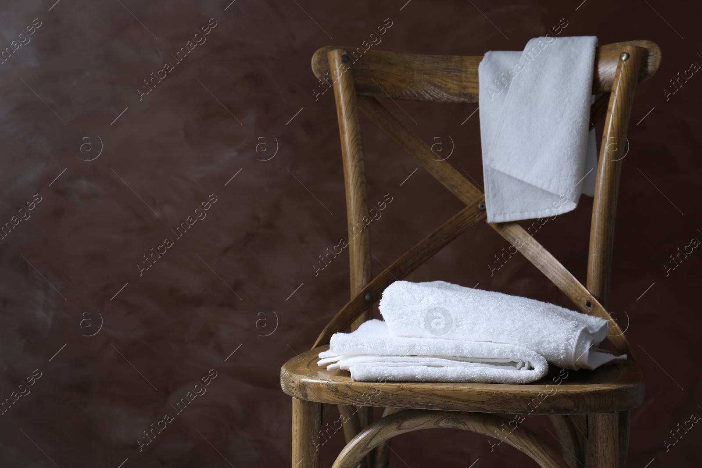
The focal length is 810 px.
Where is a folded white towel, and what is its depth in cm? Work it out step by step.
Location: (495, 320)
Edges: (381, 299), (625, 356)
Size in pixels = sqrt((625 - 381)^2 + (356 - 299)^2) = 251 px
Real size: about 27.4 cm
Distance = focal length * real size / size in pixels = 810 * 27.4 / 251 = 88.4 cm
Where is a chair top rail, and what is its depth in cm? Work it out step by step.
Location: (452, 71)
Edges: (317, 77), (660, 63)
Size in pixels = sqrt((660 - 317)^2 + (77 - 63)^2) = 343 px
Real size: about 47.7 cm
Distance = focal length * real size / size in pixels = 810 * 47.7 / 343 = 112.6 cm
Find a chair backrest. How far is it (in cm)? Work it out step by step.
Location: (463, 88)
Edges: (342, 150), (617, 181)
Size in pixels = sqrt((617 - 342)^2 + (181 - 150)^2) = 277 px
Real size: about 37.3 cm
Distance = focal length * real size / size in pixels = 810 * 37.3 / 277 = 109.1 cm
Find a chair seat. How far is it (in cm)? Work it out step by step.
Location: (474, 396)
Edges: (280, 382), (642, 393)
Size in pixels = sqrt((642 - 280)^2 + (393 - 382)^2) = 362 px
Real size: about 36.9 cm
Distance = focal length * real size / size in pixels = 810 * 36.9 / 362 = 82.6 cm
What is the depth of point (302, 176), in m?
1.417
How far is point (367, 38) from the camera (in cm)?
139.8
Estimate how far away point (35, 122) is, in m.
1.415
